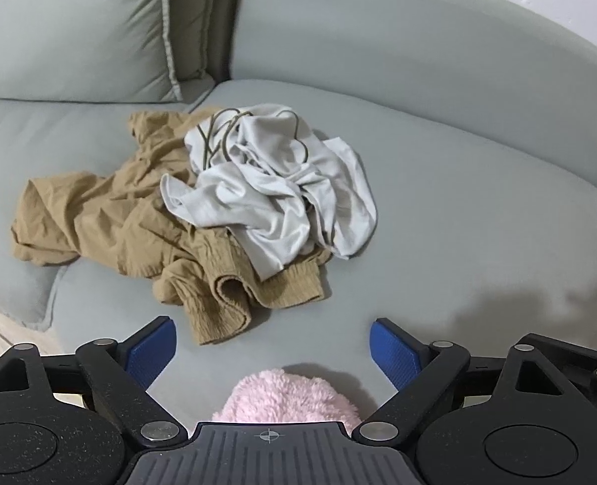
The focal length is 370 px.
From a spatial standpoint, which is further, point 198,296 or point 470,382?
point 198,296

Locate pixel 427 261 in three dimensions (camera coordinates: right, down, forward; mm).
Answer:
(164, 24, 449)

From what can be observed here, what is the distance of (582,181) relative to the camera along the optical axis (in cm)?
56.5

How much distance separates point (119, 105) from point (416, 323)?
0.65 m

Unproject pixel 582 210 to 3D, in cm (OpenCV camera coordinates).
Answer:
(51.9, -5.6, 52.5)

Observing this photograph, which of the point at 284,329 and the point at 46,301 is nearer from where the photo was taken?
the point at 284,329

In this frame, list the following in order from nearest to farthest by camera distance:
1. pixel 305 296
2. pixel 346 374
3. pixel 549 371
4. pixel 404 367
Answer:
pixel 549 371
pixel 404 367
pixel 346 374
pixel 305 296

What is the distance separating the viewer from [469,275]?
0.44 m

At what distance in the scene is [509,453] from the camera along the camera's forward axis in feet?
0.17

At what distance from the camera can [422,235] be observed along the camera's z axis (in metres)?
0.48

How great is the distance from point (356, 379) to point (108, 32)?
0.66 metres

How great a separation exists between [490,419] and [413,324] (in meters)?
0.34

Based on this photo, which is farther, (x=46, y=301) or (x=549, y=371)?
(x=46, y=301)

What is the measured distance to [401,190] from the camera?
0.53m

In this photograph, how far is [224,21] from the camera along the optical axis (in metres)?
0.67

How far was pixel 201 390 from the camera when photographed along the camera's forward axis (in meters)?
0.33

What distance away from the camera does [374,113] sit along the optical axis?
64.4cm

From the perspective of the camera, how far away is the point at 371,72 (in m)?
0.65

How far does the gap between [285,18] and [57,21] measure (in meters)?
0.46

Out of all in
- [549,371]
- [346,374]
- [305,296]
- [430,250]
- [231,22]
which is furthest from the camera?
[231,22]

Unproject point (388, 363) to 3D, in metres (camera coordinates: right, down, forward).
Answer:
(0.033, 0.043, 0.126)

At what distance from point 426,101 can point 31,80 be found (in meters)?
0.84

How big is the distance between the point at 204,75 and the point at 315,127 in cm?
30.0
